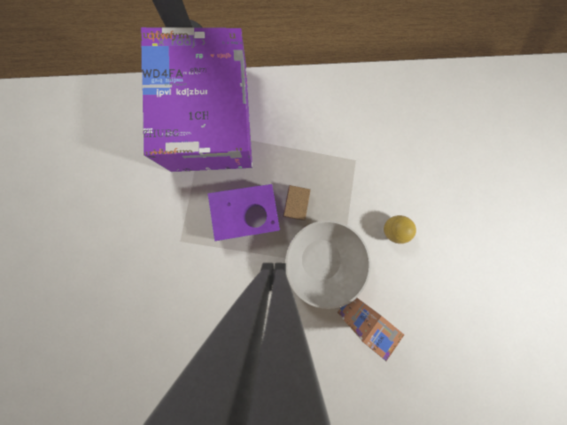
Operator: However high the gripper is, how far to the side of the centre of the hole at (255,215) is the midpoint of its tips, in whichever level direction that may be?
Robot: 5.8 cm
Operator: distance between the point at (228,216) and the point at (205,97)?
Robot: 19.8 cm
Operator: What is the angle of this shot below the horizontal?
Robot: 83 deg
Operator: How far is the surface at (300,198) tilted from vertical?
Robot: 90 deg
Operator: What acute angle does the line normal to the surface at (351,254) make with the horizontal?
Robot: 46 deg
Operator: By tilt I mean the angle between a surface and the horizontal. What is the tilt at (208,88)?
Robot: 0 deg
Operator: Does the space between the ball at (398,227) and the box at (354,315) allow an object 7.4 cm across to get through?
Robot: yes
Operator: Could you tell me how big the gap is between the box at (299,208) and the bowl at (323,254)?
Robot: 1.5 cm
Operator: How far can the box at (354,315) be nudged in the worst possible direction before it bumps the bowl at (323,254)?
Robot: 1.3 cm
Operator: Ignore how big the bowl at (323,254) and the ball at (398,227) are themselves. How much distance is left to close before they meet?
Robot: 5.9 cm
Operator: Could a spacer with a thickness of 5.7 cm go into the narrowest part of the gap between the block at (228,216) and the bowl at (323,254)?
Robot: no
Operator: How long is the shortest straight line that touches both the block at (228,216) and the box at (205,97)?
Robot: 4.7 cm
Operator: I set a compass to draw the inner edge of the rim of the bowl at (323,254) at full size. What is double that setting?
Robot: 14.8 cm
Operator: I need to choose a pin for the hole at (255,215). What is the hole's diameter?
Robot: 4.3 cm
